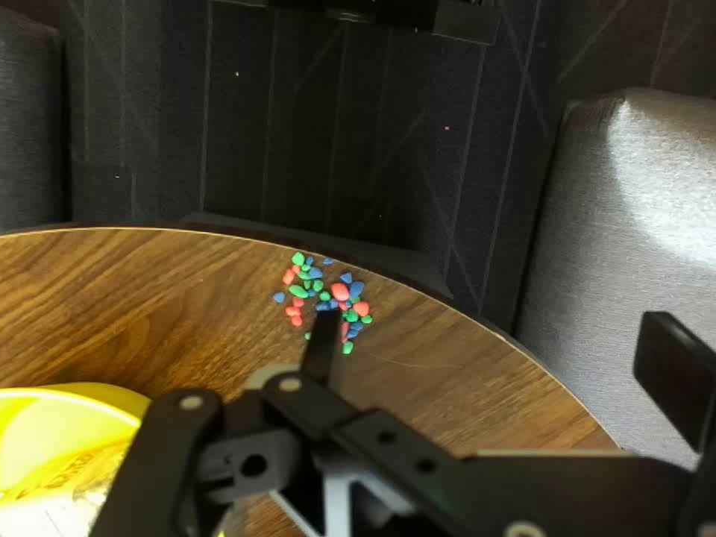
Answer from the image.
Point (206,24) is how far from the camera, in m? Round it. 1.2 meters
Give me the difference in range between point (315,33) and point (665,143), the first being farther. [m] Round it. 0.3 meters
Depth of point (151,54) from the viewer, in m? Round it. 1.2 meters
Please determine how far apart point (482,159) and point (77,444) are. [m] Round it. 1.1 meters
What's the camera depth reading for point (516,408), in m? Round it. 0.3 meters
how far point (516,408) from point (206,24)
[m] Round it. 1.2 meters
